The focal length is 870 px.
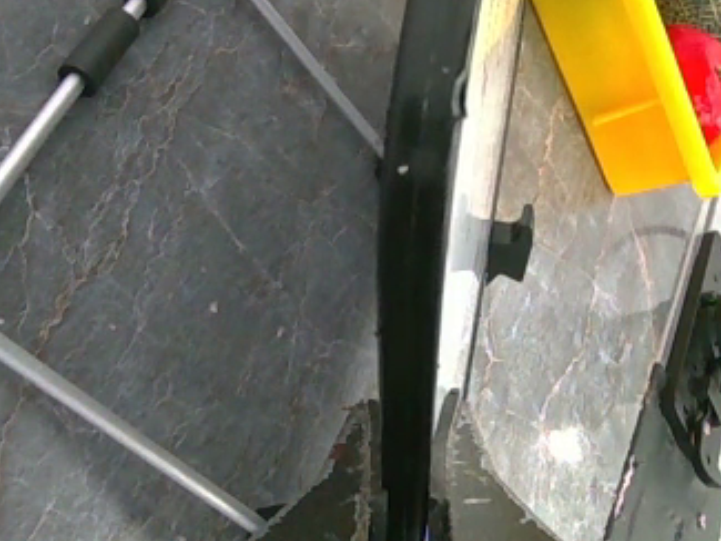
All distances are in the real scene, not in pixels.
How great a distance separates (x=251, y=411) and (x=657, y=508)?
293 mm

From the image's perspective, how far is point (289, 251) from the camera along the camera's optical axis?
278 millimetres

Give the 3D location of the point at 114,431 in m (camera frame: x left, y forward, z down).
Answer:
(0.059, 0.214, 0.039)

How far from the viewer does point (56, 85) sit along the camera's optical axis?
226 mm

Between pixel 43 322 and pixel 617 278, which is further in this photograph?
pixel 617 278

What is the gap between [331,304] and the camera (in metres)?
0.29

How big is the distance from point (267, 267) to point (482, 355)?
0.12m

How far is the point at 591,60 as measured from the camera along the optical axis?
465 mm

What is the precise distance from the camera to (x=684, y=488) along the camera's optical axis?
1.596 ft

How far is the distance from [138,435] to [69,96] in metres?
0.09

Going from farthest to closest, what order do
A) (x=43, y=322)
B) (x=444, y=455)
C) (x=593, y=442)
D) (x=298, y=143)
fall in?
(x=593, y=442)
(x=298, y=143)
(x=43, y=322)
(x=444, y=455)

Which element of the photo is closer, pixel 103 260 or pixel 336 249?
pixel 103 260

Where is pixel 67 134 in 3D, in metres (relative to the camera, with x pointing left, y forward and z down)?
(0.073, 0.224, -0.034)

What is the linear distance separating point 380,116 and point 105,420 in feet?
0.56

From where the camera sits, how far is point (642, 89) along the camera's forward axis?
45.4 centimetres

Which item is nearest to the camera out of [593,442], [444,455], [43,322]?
[444,455]

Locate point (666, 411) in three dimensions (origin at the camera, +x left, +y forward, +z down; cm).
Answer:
(-17.7, 48.8, 8.1)

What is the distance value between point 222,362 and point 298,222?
0.06m

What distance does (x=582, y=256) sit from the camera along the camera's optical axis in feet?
1.48

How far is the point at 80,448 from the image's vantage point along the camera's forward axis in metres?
0.21

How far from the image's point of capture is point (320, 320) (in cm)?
28.2

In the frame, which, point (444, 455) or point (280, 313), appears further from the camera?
point (280, 313)

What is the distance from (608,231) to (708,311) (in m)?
0.12
